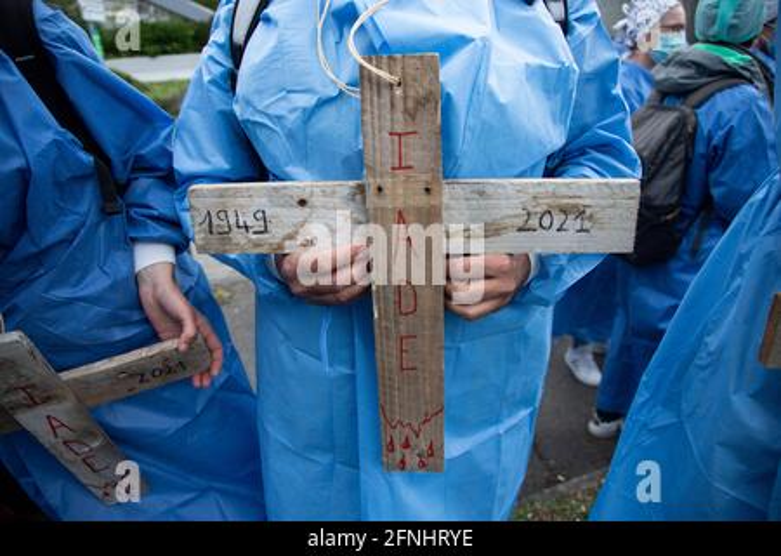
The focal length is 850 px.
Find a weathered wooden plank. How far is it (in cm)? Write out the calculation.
Location: (464, 207)
Edges: (193, 214), (634, 214)
Span in pixels = 634 - 193 = 441 px
Real span ≈ 53.5 cm
Depth = focal length · real span / span in pixels = 850 · 53.5 / 441 = 103.1 cm
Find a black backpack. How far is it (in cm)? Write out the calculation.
Location: (667, 171)
Edges: (648, 264), (691, 92)
Span in pixels = √((691 - 648)² + (264 - 92)²) = 177 px
Real span ≈ 43.3 cm
Depth = focal length · real span / span in pixels = 850 · 43.3 / 177 = 207.9 cm
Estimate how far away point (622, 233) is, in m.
1.01
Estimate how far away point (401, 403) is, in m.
1.18
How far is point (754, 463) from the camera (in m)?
1.34
